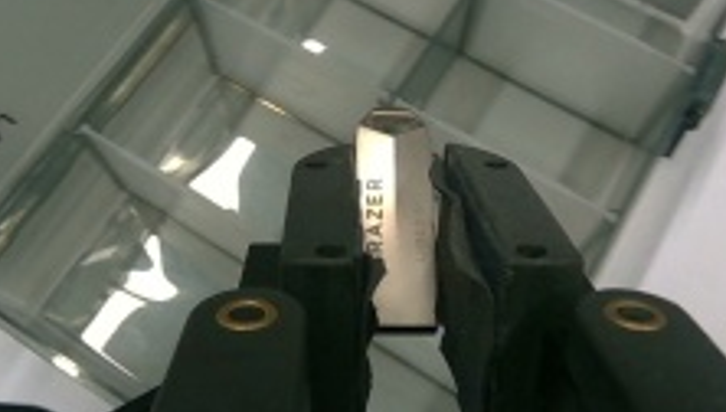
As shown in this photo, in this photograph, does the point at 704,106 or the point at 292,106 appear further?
the point at 292,106

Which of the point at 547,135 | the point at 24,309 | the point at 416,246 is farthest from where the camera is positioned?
the point at 547,135

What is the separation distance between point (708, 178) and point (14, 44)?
22.3 centimetres

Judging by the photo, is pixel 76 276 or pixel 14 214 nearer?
pixel 14 214

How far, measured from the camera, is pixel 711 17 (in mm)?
224

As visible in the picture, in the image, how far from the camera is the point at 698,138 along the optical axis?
22.8 cm

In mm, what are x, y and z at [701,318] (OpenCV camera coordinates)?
(98, 33, 205)

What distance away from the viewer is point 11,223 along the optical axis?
0.583ft

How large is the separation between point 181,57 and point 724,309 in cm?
17.9

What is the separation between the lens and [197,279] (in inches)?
8.18

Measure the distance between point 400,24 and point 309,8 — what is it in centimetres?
3.2

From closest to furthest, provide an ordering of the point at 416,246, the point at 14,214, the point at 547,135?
the point at 416,246 → the point at 14,214 → the point at 547,135

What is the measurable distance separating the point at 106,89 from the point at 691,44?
0.602 feet

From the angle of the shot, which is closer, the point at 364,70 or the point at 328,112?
the point at 328,112

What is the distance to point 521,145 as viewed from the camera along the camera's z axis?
0.23m

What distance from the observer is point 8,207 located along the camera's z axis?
6.98 inches

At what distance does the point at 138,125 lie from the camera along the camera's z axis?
0.22m

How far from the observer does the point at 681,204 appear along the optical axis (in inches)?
8.62

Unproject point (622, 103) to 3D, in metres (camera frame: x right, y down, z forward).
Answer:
(0.076, -0.030, 0.211)

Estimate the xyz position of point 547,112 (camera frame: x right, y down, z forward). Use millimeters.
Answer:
(59, -30, 229)

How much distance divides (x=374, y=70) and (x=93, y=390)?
13.0 cm

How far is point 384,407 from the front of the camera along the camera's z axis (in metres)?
0.19

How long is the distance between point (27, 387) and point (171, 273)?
51 millimetres
